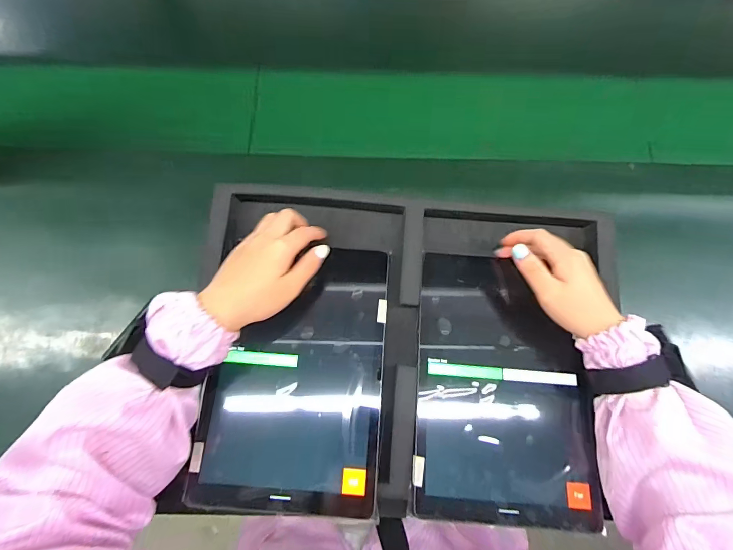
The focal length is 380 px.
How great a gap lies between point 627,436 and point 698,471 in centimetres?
4.9

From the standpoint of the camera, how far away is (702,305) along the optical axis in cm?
43.9

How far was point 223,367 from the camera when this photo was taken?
35.9 centimetres

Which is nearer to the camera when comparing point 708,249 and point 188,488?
point 188,488

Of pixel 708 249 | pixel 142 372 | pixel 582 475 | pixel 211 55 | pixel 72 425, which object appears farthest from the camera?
pixel 211 55

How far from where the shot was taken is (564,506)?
0.337 m

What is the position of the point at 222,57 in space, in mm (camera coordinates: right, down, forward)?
(-302, -456, 798)

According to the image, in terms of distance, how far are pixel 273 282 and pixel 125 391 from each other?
140 mm

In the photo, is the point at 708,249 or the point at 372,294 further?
the point at 708,249

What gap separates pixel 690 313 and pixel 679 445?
20.4cm

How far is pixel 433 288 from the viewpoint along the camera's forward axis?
0.402m

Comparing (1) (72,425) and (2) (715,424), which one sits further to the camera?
(2) (715,424)

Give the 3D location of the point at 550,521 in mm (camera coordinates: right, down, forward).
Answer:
(161, 216, 334)

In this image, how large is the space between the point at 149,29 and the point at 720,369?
3.176 feet

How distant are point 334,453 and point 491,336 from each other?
19.1 cm

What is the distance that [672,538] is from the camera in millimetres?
280

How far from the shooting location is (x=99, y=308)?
41.8 centimetres

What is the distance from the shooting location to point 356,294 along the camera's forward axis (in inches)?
15.65

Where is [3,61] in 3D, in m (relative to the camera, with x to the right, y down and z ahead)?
(-0.464, -0.273, 0.486)

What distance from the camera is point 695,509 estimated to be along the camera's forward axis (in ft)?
0.922

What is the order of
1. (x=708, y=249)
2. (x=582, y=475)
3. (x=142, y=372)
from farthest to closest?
(x=708, y=249), (x=582, y=475), (x=142, y=372)

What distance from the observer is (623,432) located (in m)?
0.312

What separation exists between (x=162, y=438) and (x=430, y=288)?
0.898ft
